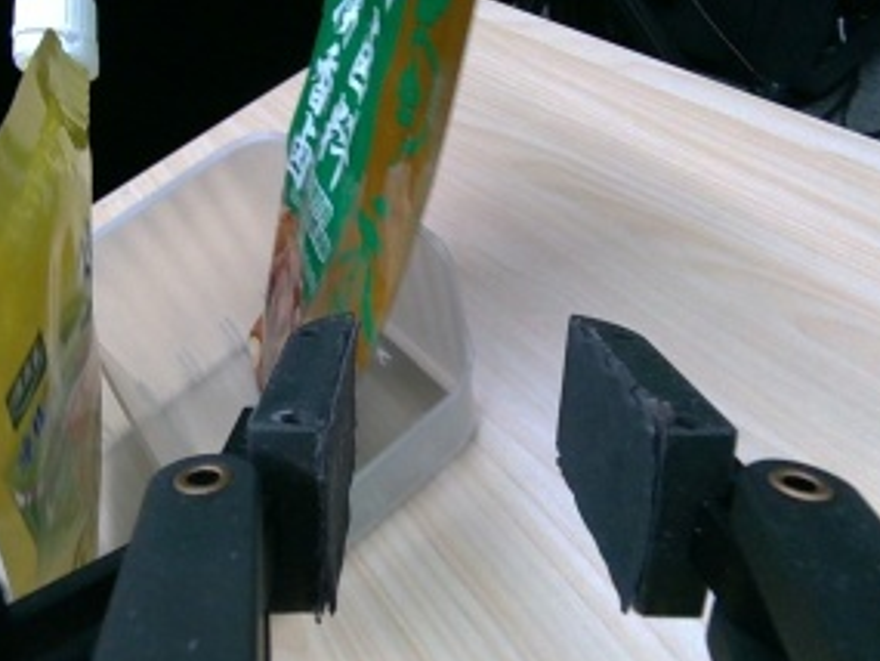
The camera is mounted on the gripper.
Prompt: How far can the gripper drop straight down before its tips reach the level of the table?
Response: 157 mm

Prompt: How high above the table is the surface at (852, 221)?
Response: 0 mm

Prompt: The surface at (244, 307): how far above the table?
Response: 21 mm

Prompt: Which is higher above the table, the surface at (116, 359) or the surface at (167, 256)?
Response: the surface at (167, 256)

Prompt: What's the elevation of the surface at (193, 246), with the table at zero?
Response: 64 mm

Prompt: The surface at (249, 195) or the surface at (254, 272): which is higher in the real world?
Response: the surface at (249, 195)

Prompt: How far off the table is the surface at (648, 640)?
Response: 0 mm

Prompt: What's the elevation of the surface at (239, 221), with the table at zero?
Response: 63 mm

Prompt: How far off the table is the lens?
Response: 248 mm

